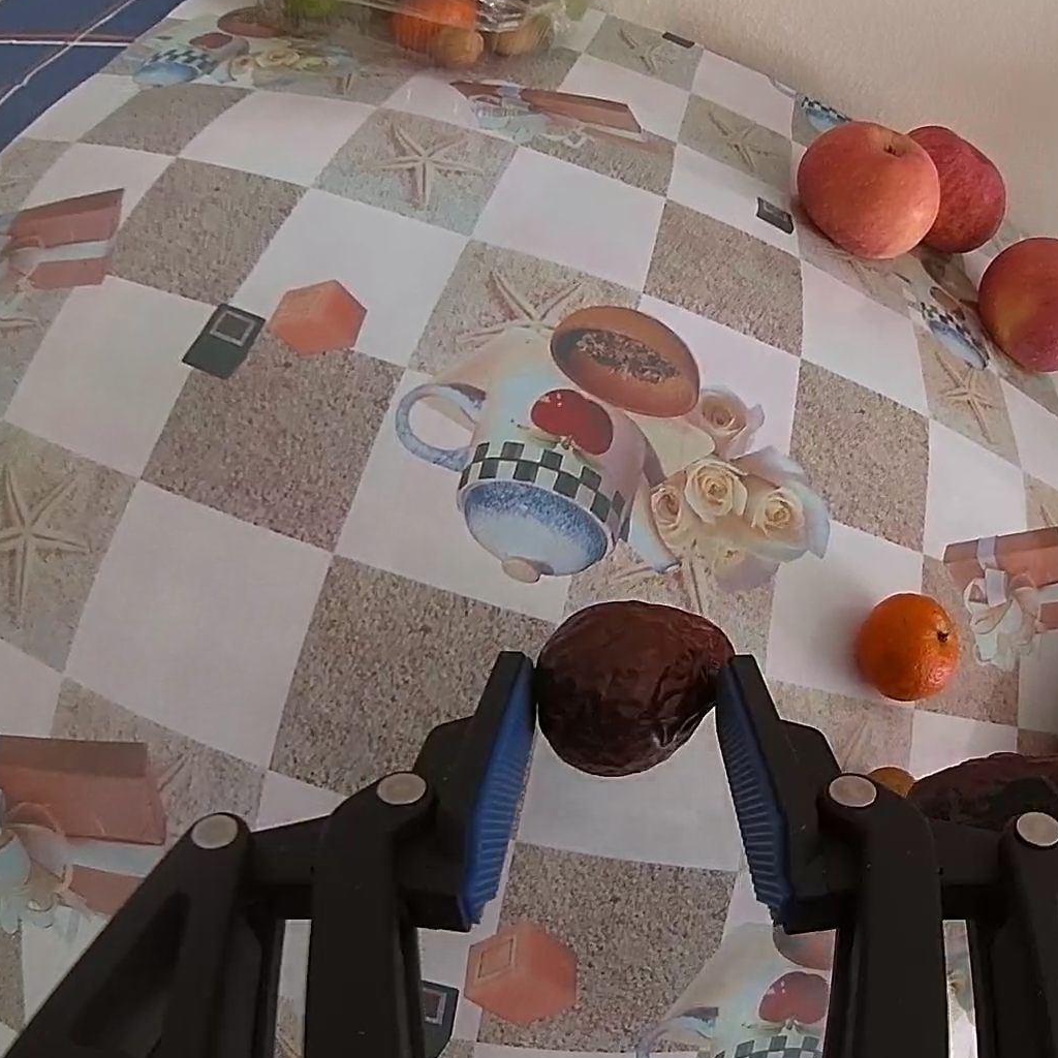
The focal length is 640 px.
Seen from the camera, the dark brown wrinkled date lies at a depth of 108 mm.
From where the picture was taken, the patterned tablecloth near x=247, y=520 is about 153 mm away.
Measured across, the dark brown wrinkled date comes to 33 mm.
